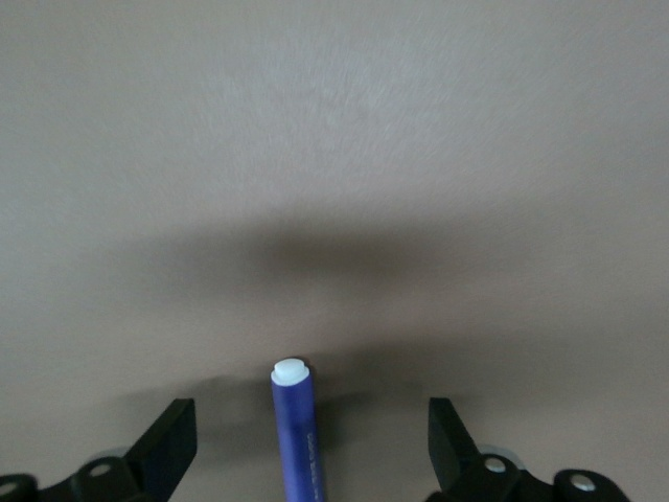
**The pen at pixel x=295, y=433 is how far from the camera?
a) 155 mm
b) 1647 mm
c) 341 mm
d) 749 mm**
a)

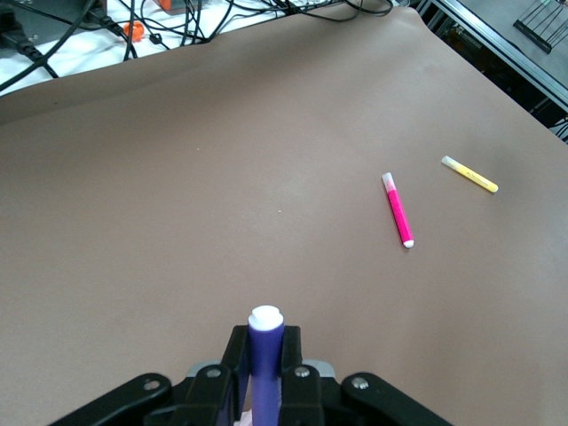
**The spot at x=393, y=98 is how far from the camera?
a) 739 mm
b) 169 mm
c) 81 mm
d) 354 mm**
a)

